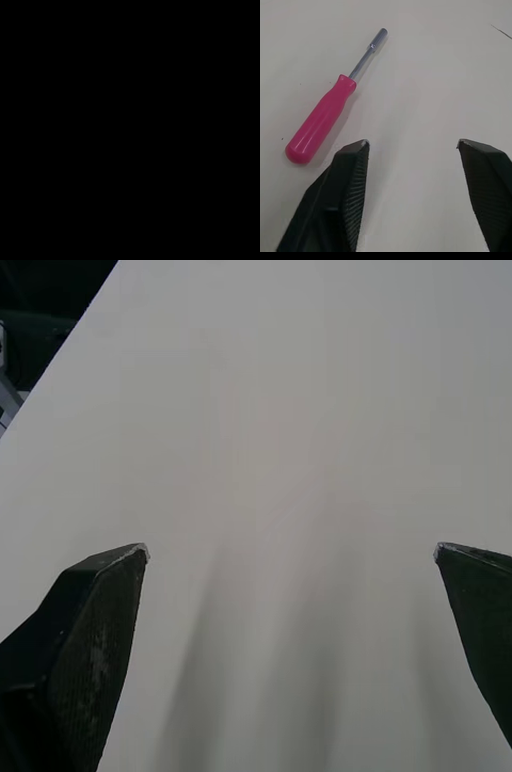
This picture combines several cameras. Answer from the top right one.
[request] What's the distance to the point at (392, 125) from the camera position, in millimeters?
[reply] Close to 202 mm.
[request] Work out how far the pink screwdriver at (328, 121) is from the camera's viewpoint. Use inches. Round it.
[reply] The depth is 7 in.
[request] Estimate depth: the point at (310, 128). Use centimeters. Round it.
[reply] It's about 16 cm away.
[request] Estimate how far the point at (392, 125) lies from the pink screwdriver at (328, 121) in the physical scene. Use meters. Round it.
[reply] About 0.06 m.
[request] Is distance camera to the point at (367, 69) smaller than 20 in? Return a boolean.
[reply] true
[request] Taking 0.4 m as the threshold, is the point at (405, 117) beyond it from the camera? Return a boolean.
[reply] false
